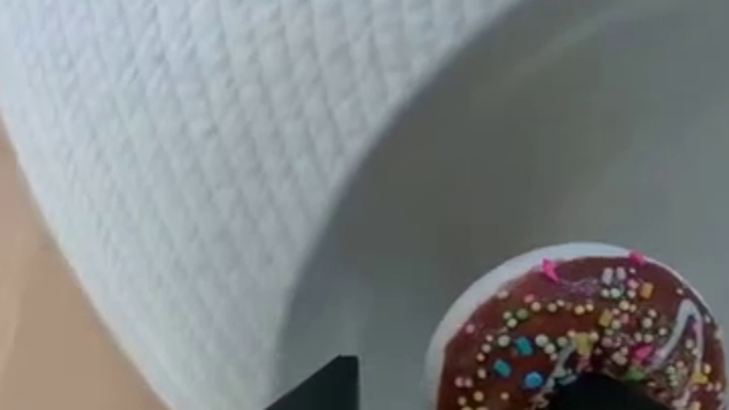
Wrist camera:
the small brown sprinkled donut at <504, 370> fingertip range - 0.018 m
